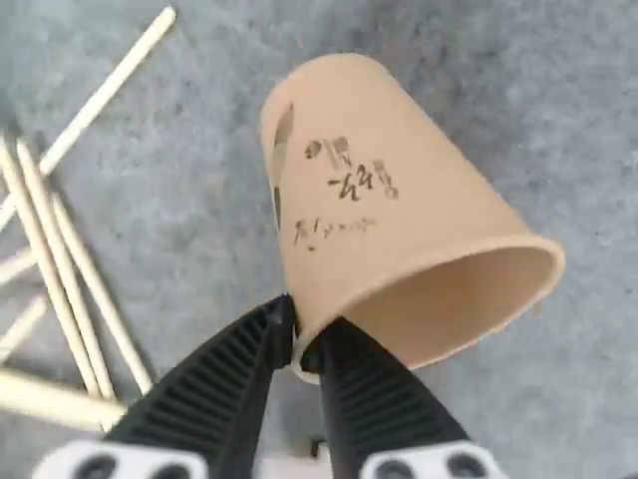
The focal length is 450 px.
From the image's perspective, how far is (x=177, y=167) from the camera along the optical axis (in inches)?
8.36

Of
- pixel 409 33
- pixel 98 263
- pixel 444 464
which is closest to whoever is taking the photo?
pixel 444 464

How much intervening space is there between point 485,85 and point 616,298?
121 mm

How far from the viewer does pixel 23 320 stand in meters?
0.228

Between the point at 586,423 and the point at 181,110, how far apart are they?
255mm

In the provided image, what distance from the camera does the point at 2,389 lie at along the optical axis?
22.9cm

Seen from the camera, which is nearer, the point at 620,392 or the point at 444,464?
the point at 444,464

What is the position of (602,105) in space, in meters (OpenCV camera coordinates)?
(0.122, -0.060, 0.201)

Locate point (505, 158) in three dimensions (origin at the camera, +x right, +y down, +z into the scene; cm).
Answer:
(8.1, -3.8, 20.7)

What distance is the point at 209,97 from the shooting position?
20.6 centimetres

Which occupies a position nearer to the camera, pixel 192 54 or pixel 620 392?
pixel 192 54

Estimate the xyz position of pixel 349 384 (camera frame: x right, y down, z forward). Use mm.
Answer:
(5, 32, 98)

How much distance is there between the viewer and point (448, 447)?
0.254 ft

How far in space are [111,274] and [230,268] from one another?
60 mm

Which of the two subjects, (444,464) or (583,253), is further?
(583,253)

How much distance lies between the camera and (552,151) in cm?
20.6

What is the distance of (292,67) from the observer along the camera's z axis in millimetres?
202

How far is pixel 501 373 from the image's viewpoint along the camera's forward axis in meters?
0.229

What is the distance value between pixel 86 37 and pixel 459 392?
0.808ft

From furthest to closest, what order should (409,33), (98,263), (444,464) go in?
(98,263) > (409,33) > (444,464)

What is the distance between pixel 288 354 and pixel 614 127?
18.1cm

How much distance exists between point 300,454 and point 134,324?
110 mm

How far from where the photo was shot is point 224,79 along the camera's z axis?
204 mm
